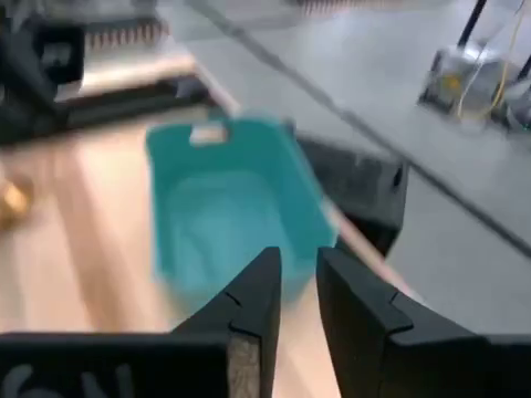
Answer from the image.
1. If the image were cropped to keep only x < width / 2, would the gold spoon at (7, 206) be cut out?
no
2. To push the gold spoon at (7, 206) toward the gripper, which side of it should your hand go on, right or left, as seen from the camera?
left
